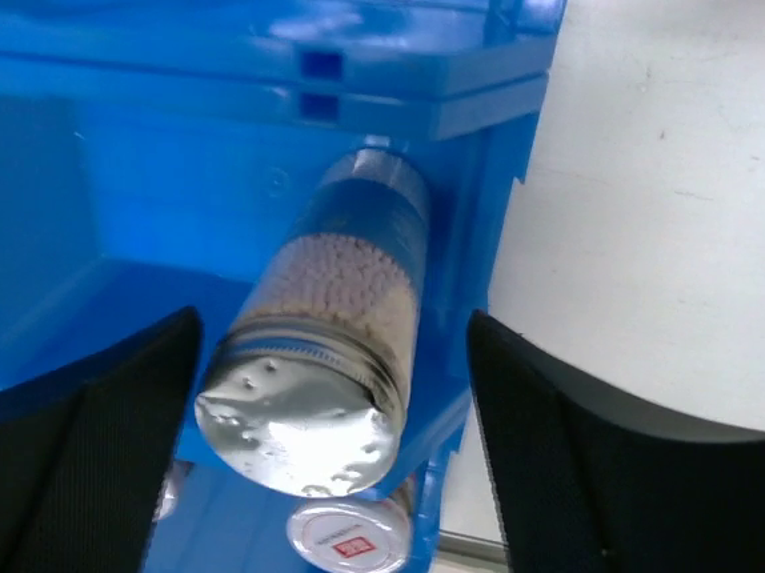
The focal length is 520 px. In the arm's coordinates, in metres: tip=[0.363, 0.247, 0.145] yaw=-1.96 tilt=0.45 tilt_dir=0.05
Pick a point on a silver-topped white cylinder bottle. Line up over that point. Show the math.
Silver-topped white cylinder bottle: pixel (329, 295)
Going straight down, the gripper lands at: (332, 319)
Gap right in the picture ≈ -0.001 m
Gap up in the picture ≈ 0.007 m
Picture right, in the arm's axes = (cos(yaw), sin(yaw)) = (cos(-1.96), sin(-1.96)) = (-0.379, -0.925)
Picture up, in the arm's axes = (-sin(yaw), cos(yaw)) = (0.925, -0.379)
Move = gap right · picture right + gap up · picture up = -0.001 · (-0.379, -0.925) + 0.007 · (0.925, -0.379) = (0.007, -0.002) m
New position = tip + move = (0.363, 0.247) + (0.007, -0.002) = (0.370, 0.245) m
Distance to move = √(0.007² + (-0.002)²) = 0.007 m
Lined up to begin with (within 0.02 m)? 0.007 < 0.02, so yes
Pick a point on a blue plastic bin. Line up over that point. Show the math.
Blue plastic bin: pixel (89, 133)
Going straight down, the gripper lands at: (332, 319)
Gap right in the picture ≈ -0.164 m
Gap up in the picture ≈ 0.014 m
Picture right, in the arm's axes = (cos(yaw), sin(yaw)) = (cos(-1.96), sin(-1.96)) = (-0.379, -0.925)
Picture up, in the arm's axes = (-sin(yaw), cos(yaw)) = (0.925, -0.379)
Move = gap right · picture right + gap up · picture up = -0.164 · (-0.379, -0.925) + 0.014 · (0.925, -0.379) = (0.075, 0.146) m
New position = tip + move = (0.363, 0.247) + (0.075, 0.146) = (0.438, 0.393) m
Distance to move = √(0.075² + 0.146²) = 0.164 m
Lined up to begin with (within 0.02 m)? 0.164 ≥ 0.02, so no
